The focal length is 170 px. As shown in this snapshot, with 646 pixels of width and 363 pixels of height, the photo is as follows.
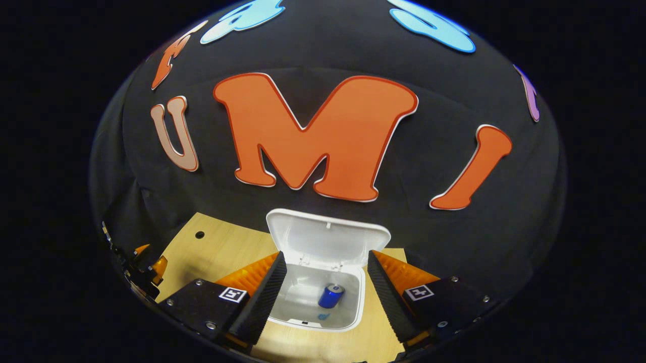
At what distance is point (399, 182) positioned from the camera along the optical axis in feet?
1.02

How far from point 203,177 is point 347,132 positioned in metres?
0.45

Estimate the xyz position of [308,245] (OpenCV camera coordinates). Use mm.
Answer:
(-28, 120, 270)

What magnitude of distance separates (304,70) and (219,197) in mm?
501

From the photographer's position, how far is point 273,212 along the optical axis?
0.679ft

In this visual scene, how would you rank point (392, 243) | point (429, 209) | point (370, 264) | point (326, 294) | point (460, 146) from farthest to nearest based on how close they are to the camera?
point (392, 243), point (326, 294), point (429, 209), point (460, 146), point (370, 264)

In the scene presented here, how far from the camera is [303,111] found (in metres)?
0.23

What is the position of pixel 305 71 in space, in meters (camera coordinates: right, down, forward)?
(-0.029, -0.197, 0.186)

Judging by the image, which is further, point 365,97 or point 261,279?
point 365,97

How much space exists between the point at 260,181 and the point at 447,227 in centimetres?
58.4

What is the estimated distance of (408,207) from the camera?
365mm

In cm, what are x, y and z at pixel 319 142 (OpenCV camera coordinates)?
(-0.8, -8.4, 27.0)

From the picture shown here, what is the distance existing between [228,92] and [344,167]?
0.28 metres

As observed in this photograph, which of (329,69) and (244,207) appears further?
(244,207)

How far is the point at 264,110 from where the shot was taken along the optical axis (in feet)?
0.77

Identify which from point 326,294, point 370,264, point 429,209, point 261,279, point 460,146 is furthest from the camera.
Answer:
point 326,294

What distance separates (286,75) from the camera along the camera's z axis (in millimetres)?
193

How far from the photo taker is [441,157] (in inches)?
9.99

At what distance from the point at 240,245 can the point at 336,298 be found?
0.43 m

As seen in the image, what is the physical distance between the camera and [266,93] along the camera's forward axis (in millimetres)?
212

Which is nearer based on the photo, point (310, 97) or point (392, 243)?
point (310, 97)

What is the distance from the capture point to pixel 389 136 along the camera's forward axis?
24.4 cm

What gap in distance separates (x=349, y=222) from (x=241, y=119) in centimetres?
27.1
